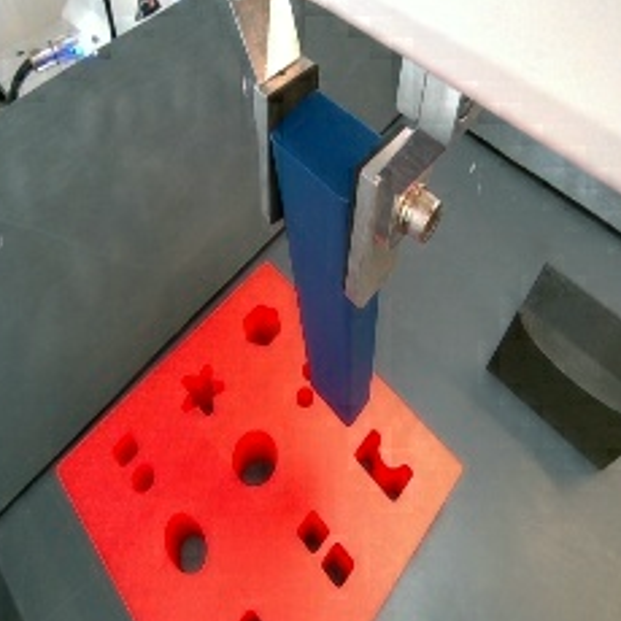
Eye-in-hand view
Calculate the distance from the surface at 365,85 to the surface at 36,606.
1: 185 millimetres
2: 946 millimetres
3: 549 millimetres
4: 318 millimetres
Answer: 3: 549 millimetres
Relative to the camera, is the surface at 346,598 nearer than the surface at 276,279?
1: Yes
2: No
Answer: 1: Yes
What distance is the surface at 14,387 from the camera at?
1: 646 millimetres
2: 348 millimetres
Answer: 2: 348 millimetres
Tell which is farther away: the surface at 365,85 or the surface at 371,438.
1: the surface at 371,438
2: the surface at 365,85
Answer: 2: the surface at 365,85
Find the distance between the surface at 14,387 and the surface at 276,279.
1: 75 millimetres
2: 133 millimetres
3: 424 millimetres
4: 238 millimetres
Answer: 4: 238 millimetres
Let me know the depth of the surface at 36,606.
1: 189 millimetres
2: 546 millimetres
3: 111 millimetres
4: 321 millimetres
Answer: 4: 321 millimetres
